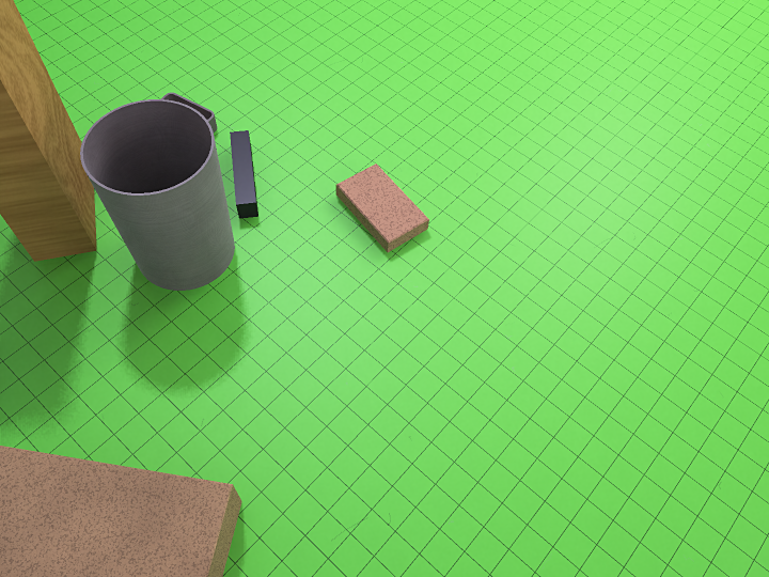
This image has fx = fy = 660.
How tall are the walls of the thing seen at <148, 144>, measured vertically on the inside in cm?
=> 9.0
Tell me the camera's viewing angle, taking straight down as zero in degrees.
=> 32
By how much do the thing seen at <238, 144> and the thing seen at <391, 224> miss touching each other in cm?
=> 5.3
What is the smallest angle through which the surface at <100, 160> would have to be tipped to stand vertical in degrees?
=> 2
